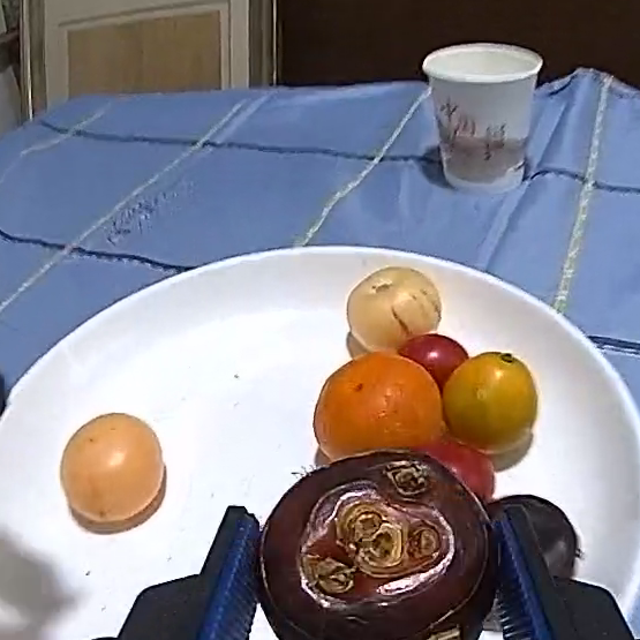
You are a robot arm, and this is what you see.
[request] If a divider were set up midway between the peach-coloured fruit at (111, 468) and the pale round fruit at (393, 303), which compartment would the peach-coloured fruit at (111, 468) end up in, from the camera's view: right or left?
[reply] left
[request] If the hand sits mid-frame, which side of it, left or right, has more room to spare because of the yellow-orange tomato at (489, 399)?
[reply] left
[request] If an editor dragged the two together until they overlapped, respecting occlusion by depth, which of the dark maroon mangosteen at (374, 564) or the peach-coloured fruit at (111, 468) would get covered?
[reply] the peach-coloured fruit
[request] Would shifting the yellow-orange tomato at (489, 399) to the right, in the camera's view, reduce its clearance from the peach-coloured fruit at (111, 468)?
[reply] no
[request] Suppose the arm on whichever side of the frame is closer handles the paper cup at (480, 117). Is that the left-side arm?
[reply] no
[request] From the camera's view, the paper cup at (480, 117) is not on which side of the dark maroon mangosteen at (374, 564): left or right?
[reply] left
